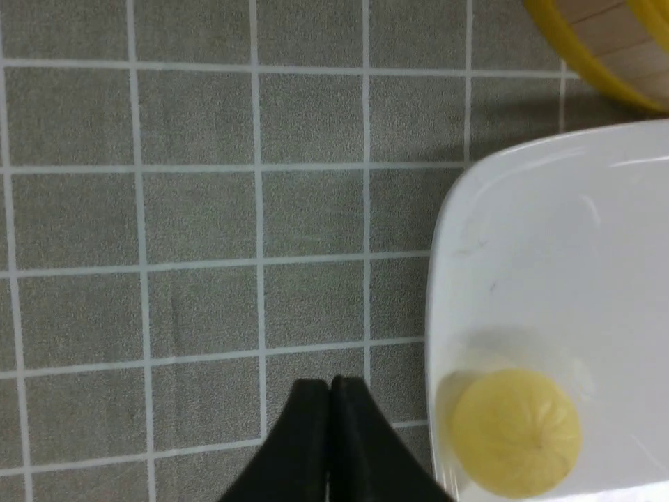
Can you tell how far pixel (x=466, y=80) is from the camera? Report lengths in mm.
about 286mm
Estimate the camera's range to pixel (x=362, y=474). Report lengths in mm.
about 82mm
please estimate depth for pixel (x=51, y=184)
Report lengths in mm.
about 241mm
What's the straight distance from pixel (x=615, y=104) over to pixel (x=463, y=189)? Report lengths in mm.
about 103mm
